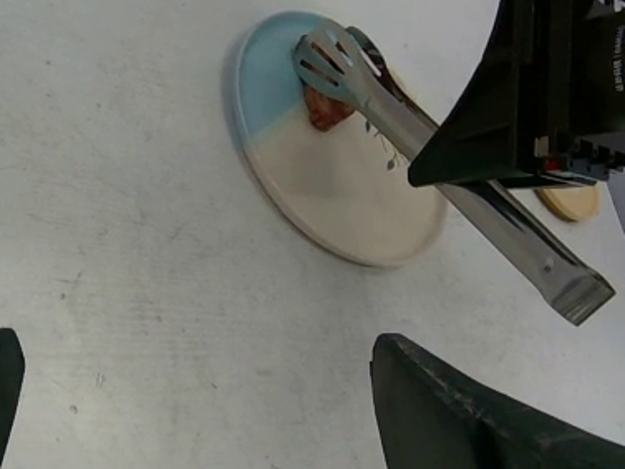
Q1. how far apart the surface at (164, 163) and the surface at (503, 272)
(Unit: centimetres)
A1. The actual distance between the surface at (164, 163) and the surface at (503, 272) is close to 32.9 cm.

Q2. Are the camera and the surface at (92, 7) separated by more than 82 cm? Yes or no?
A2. no

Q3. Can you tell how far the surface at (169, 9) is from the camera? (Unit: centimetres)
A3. The distance from the camera to the surface at (169, 9) is 43.8 cm.

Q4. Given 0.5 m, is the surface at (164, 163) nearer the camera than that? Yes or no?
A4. yes

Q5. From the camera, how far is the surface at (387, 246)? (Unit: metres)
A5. Relative to the camera, the surface at (387, 246) sits at a depth of 0.481 m.

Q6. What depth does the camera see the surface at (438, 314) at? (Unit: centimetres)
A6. The surface at (438, 314) lies at roughly 50.3 cm from the camera.

